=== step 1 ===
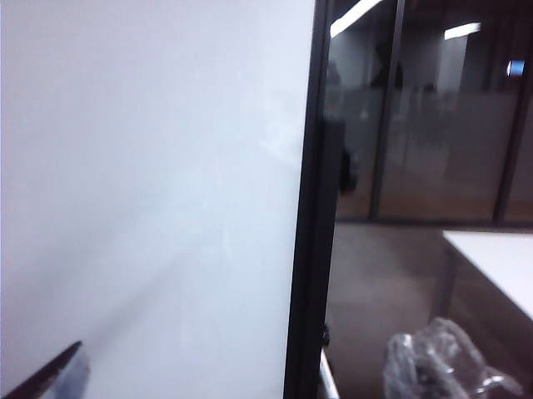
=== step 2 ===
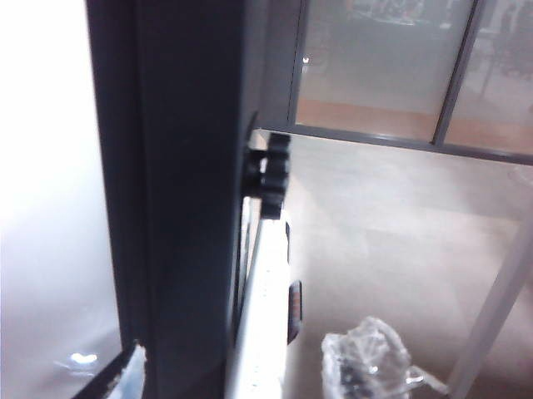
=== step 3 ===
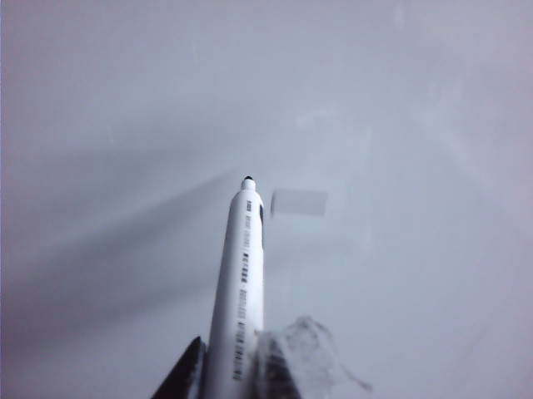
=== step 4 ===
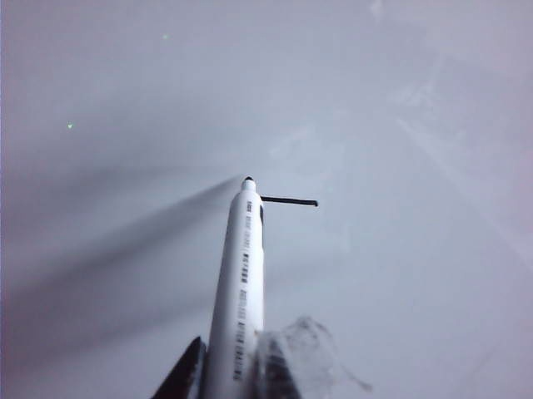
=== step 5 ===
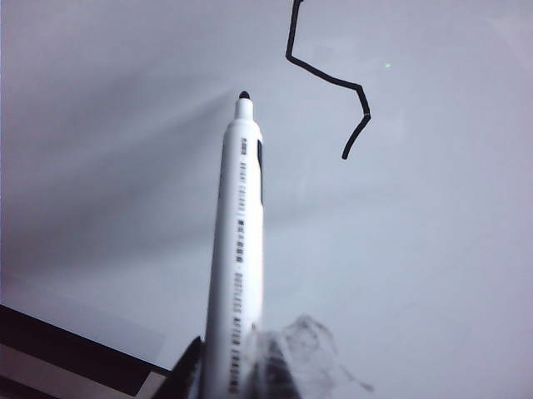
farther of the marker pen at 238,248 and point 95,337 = Point 95,337
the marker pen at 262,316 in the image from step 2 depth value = 0.11 m
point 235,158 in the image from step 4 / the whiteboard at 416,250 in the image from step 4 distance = 0.11 m
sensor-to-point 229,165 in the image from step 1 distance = 0.37 m
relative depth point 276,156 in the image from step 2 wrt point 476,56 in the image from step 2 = -2.15 m
